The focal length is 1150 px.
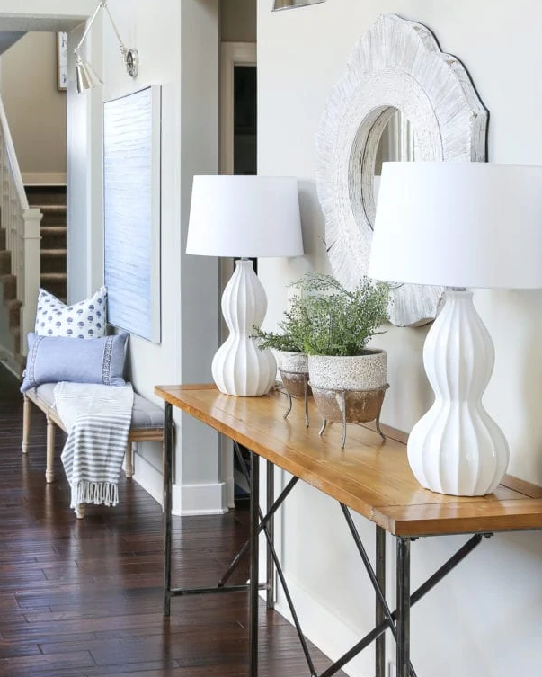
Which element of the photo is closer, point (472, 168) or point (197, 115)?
point (472, 168)

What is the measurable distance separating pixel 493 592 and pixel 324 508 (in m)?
1.04

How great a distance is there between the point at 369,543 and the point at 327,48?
1.48 meters

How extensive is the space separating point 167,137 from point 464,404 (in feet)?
10.4

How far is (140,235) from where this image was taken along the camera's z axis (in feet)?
18.5

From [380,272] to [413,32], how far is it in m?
0.80

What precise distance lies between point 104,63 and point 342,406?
402 cm

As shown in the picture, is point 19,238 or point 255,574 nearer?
point 255,574

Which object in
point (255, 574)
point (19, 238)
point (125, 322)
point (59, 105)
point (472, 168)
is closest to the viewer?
point (472, 168)

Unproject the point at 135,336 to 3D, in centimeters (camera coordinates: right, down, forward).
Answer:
(-70, -1, 593)

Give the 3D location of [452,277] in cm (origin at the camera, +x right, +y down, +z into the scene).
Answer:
(35, -12, 223)

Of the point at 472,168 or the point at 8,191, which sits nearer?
the point at 472,168

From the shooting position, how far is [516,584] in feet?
8.49

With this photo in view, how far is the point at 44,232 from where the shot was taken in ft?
31.2

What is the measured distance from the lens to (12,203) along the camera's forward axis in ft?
30.8

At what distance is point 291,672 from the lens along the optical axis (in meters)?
3.45

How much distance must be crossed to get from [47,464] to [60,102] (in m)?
6.10

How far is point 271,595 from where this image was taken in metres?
4.04

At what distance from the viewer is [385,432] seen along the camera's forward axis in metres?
3.12

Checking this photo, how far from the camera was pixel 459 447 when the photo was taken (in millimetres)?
2356

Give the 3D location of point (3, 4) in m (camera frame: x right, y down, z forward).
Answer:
(-1.49, -1.85, 6.28)

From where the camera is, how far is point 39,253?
346 inches

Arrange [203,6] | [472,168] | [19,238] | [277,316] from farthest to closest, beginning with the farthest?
[19,238] → [203,6] → [277,316] → [472,168]
